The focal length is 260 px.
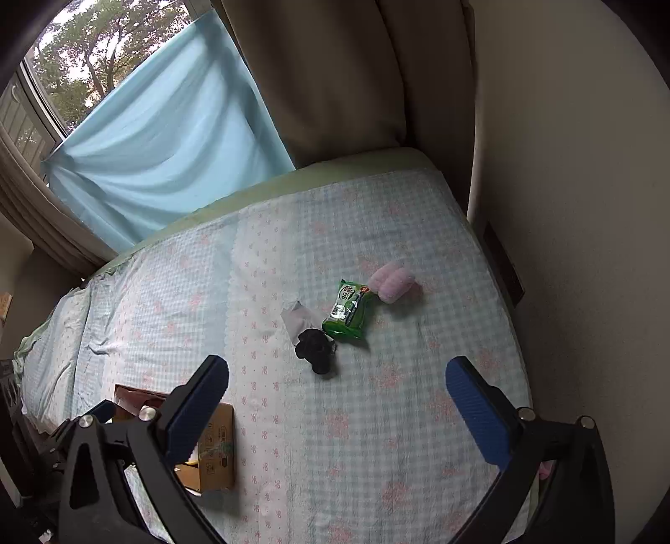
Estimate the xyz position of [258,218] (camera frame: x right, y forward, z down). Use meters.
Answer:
(-0.204, 0.644, -0.181)

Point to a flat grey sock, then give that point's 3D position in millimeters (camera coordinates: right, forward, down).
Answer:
(298, 318), at (-68, 473, 60)

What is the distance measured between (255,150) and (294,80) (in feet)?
1.425

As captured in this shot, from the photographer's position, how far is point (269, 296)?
0.519 m

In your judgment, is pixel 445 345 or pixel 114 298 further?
pixel 114 298

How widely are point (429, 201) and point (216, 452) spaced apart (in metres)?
0.647

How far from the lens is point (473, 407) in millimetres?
82

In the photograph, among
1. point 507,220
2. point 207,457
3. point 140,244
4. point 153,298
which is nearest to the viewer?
point 207,457

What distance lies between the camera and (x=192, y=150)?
2.579 ft

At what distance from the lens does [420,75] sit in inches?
17.66

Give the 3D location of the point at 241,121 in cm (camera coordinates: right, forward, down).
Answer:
(-33.9, 74.3, -59.4)

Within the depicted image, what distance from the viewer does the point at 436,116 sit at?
0.541 meters

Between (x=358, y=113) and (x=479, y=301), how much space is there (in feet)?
1.766

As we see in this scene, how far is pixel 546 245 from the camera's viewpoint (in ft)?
1.288

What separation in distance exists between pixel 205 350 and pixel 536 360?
79.2cm

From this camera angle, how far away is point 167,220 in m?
1.061

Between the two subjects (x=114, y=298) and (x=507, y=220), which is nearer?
(x=507, y=220)

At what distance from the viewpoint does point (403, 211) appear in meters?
0.522
